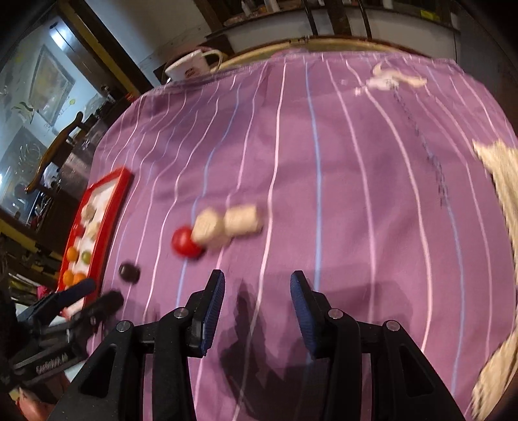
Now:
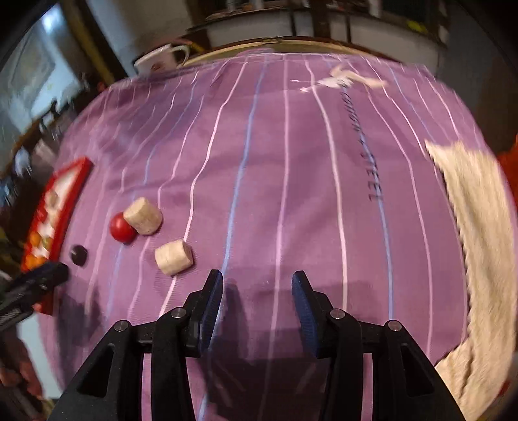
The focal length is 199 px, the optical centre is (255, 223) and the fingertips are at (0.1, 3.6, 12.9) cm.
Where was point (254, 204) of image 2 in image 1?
[339, 212]
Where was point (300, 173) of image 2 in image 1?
[377, 179]
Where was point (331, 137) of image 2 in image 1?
[400, 142]
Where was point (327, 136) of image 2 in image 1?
[396, 140]
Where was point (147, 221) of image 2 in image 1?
[219, 233]
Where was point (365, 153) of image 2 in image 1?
[430, 156]
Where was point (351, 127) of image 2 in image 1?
[413, 130]
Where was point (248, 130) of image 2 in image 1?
[315, 134]
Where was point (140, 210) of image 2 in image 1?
[208, 221]
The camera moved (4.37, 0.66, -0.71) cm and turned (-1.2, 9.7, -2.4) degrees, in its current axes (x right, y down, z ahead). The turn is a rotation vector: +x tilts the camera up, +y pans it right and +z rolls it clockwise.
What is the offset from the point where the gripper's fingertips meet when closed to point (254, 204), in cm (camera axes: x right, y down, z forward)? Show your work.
In image 1: (339, 212)
Lens distortion: too large to triangulate
Estimated depth ≈ 16.9 cm
Right of the camera = (x − centre x) × depth ÷ focal length = (254 − 255) × 16.9 ÷ 199 = -0.1 cm
Down from the camera = (y − centre y) × depth ÷ focal length = (204 − 223) × 16.9 ÷ 199 = -1.6 cm
From the fingertips = (right, down, depth) − fingertips = (-0.1, -1.6, 16.9) − (0.1, 3.6, 12.9) = (-0.2, -5.2, 4.0) cm
Between the fingers? no
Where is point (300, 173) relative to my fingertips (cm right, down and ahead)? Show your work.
In image 1: (377, 179)
Lens distortion: too large to triangulate
Estimated depth ≈ 17.2 cm
Right of the camera ≈ 4.0 cm
Down from the camera ≈ -4.5 cm
From the fingertips = (right, down, depth) − fingertips = (4.0, -4.5, 17.2) − (0.1, 3.6, 12.9) = (3.9, -8.1, 4.3) cm
Between the fingers? no
